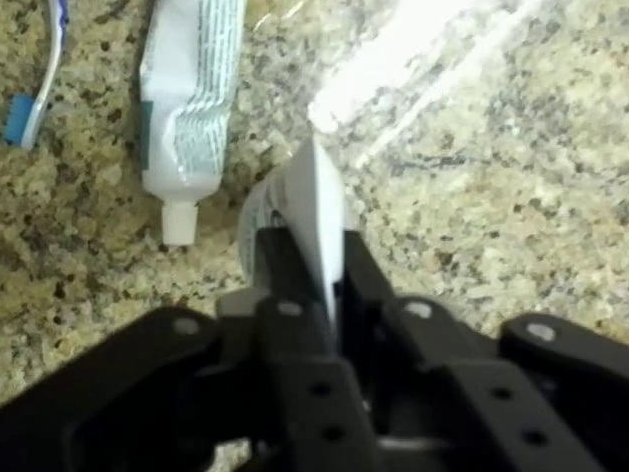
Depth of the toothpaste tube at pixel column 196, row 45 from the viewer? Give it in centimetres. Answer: From where the picture was taken, the toothpaste tube at pixel column 196, row 45 is about 31.0 cm away.
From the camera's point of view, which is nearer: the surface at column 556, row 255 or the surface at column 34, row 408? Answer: Between the surface at column 556, row 255 and the surface at column 34, row 408, the one that comes first in depth is the surface at column 34, row 408.
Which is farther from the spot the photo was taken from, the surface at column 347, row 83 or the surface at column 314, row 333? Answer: Looking at the surface at column 347, row 83 and the surface at column 314, row 333, the one further back is the surface at column 347, row 83.
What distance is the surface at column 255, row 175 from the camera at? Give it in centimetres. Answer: The surface at column 255, row 175 has a depth from the camera of 35.4 cm.
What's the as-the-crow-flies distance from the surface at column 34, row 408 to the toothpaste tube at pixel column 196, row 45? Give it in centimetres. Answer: The direct distance between the surface at column 34, row 408 and the toothpaste tube at pixel column 196, row 45 works out to 24.0 cm.
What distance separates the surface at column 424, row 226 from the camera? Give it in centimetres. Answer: The surface at column 424, row 226 is at a depth of 37.1 cm.
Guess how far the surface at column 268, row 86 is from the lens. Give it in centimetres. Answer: The surface at column 268, row 86 lies at roughly 34.4 cm from the camera.
